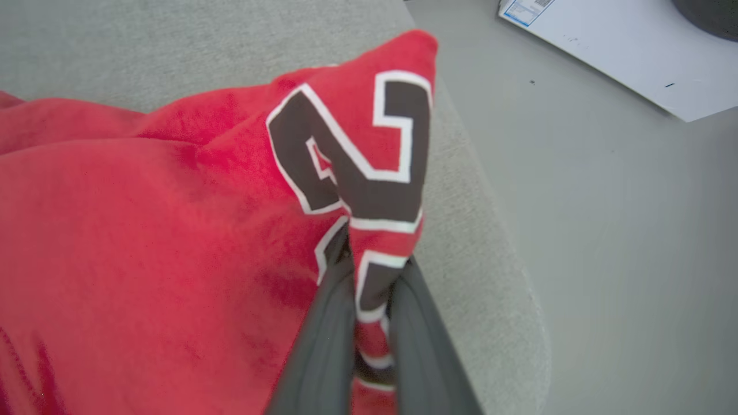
For this image, determine the depth of the spot at (61, 38). Report lengths in millimetres. Answer in JSON.
Answer:
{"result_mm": 144}
For this image, determine the depth of the spot at (181, 43). Report lengths in millimetres. Answer in JSON.
Answer:
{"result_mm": 158}
For this image, determine the depth of the spot at (241, 26). Report lengths in millimetres. Answer in JSON.
Answer:
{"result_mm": 167}
For this image, determine the depth of the spot at (185, 73). Report lengths in millimetres. Answer in JSON.
Answer:
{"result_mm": 155}
